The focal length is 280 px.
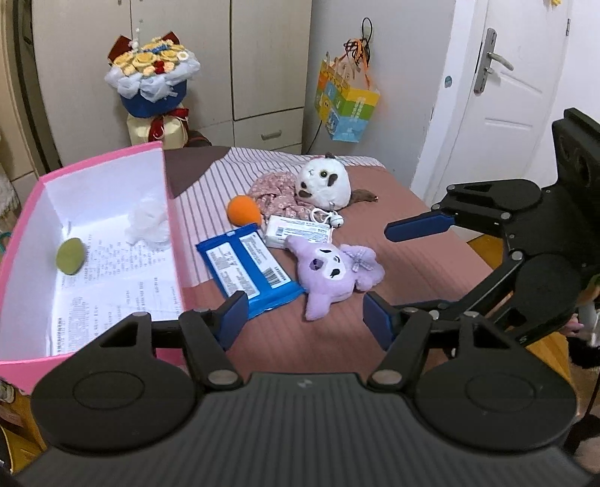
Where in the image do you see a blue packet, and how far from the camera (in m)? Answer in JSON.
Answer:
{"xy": [247, 267], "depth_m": 0.302}

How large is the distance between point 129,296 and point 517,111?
127.7 centimetres

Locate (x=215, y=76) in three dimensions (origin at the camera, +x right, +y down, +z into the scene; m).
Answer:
(-0.319, -0.560, 0.868)

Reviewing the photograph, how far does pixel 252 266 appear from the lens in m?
0.303

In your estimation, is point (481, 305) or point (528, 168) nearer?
point (481, 305)

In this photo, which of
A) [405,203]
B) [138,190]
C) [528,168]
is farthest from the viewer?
[528,168]

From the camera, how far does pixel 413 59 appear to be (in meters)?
0.622

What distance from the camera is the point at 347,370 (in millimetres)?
243

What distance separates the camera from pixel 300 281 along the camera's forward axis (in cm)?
29.4

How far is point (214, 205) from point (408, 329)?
0.367 meters

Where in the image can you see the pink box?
[173, 225]

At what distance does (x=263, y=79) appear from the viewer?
38.64 inches

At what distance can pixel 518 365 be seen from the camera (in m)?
0.051

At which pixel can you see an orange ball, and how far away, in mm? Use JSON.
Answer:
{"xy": [243, 210], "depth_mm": 358}

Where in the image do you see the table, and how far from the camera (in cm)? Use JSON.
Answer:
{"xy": [431, 262], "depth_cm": 35.7}

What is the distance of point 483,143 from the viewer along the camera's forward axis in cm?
81.6

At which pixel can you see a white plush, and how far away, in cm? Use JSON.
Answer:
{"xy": [321, 184], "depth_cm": 36.9}

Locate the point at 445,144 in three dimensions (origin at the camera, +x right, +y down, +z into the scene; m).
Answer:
(0.429, -0.263, 0.741)

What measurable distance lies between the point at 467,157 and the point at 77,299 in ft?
3.536

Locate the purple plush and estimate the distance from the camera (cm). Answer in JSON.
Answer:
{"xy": [332, 267], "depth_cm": 29.2}

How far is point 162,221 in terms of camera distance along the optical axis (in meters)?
0.311

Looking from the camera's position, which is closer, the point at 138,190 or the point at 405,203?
the point at 138,190

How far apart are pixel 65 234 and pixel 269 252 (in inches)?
12.96
